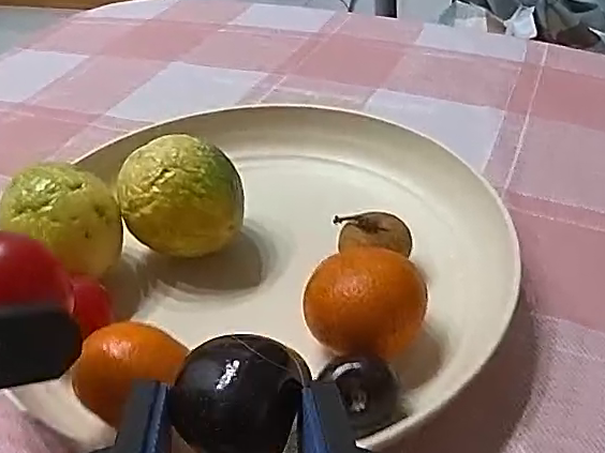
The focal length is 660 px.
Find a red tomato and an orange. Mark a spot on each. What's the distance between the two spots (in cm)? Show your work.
Red tomato: at (90, 297), depth ≈ 23.2 cm
Orange: at (364, 302), depth ≈ 20.1 cm
Offset across the image ≈ 9.2 cm
Depth offset = 23.2 - 20.1 = 3.1 cm
Straight-line distance = √(offset across the image² + depth offset²) = √(9.2² + 3.1²) = 9.7 cm
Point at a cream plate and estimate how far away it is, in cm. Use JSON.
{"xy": [310, 166], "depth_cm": 30.9}
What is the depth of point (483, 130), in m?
0.33
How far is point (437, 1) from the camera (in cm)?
134.5
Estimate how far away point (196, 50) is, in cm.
46.3
